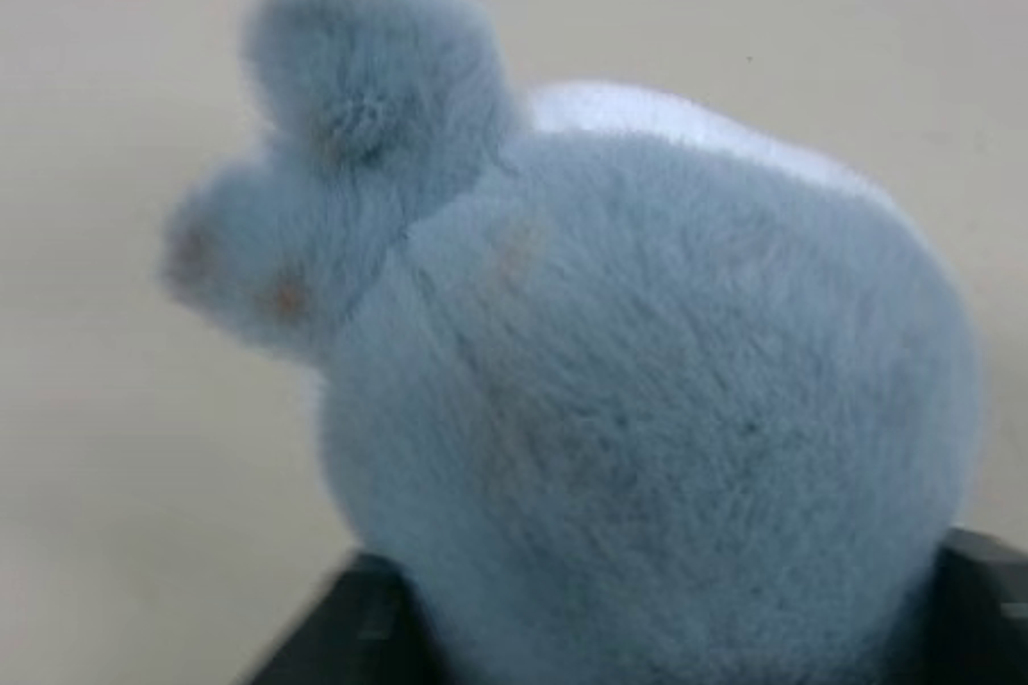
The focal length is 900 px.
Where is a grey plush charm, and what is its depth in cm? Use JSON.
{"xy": [612, 435], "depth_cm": 7.2}
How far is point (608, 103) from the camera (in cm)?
8.9
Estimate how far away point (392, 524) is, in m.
0.08
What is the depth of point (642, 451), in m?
0.07
